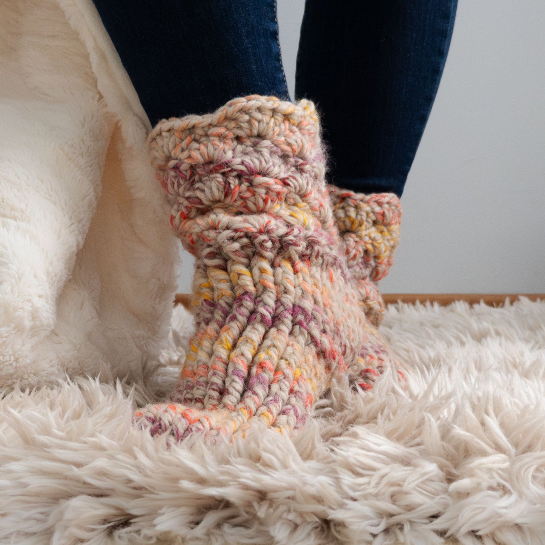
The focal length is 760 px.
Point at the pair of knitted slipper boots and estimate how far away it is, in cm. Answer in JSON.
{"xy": [270, 269], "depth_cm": 52.8}
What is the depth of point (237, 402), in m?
0.497
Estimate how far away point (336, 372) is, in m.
0.563
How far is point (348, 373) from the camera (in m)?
0.580
